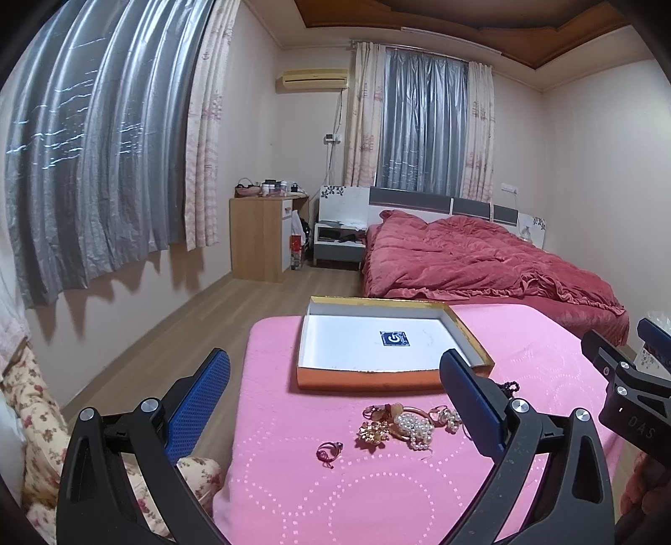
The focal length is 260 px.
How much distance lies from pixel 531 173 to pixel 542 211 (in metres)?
0.471

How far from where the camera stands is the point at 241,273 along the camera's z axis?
207.6cm

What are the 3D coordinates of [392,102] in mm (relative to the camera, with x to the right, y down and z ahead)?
(609, -1892, 2209)

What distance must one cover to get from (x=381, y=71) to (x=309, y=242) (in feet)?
6.778

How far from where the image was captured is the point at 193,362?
1.039 metres

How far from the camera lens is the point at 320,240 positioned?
246.7 cm

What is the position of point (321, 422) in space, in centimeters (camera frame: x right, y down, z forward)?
(-1.4, 15.1, 24.6)

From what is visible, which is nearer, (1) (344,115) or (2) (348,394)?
(2) (348,394)

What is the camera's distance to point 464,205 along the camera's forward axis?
237.9 cm

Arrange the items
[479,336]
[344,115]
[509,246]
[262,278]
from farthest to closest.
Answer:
1. [344,115]
2. [262,278]
3. [509,246]
4. [479,336]

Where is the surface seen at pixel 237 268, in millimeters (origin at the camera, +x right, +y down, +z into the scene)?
(-820, -107, 2067)

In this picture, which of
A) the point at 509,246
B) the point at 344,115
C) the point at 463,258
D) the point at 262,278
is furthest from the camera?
the point at 344,115

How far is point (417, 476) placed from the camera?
0.179m

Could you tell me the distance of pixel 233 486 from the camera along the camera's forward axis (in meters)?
0.157

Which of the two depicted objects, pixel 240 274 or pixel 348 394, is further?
pixel 240 274

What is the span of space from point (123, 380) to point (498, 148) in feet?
11.764

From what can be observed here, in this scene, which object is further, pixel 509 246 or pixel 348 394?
pixel 509 246

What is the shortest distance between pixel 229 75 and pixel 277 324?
1987mm

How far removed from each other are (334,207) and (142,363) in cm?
219.6

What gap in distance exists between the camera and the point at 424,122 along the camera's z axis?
87.92 inches

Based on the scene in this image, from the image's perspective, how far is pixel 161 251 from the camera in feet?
3.911

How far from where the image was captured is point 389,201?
248.6 centimetres

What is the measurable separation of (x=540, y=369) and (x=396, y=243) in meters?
1.100
